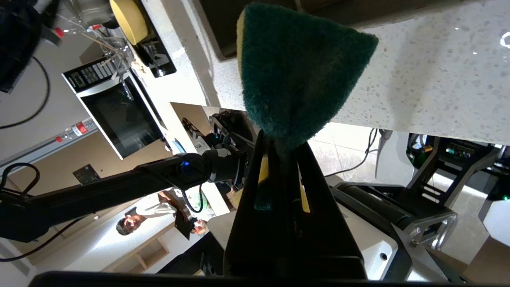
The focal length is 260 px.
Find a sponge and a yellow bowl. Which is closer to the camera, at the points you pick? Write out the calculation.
Sponge: pixel (303, 55), depth ≈ 9.3 cm
Yellow bowl: pixel (130, 19), depth ≈ 65.5 cm
Depths: 9.3 < 65.5
Closer: sponge
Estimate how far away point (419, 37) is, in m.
0.181
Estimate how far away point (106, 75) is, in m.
1.186
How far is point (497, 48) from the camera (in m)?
0.150
